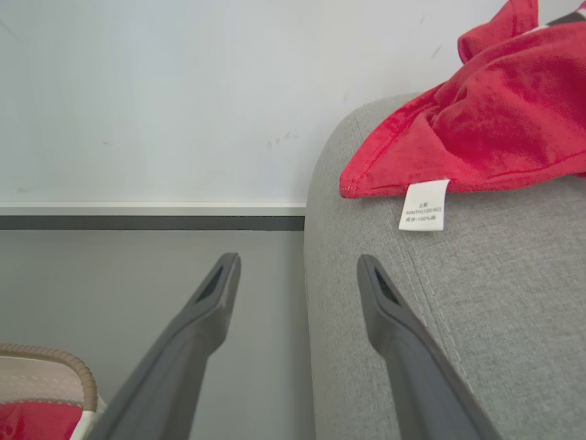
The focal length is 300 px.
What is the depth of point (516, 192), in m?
0.170
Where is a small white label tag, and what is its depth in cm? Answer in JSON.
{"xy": [423, 203], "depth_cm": 17.3}
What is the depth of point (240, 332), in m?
0.476
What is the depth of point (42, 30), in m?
0.367
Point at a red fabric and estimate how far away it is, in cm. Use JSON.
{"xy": [564, 101], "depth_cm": 14.3}
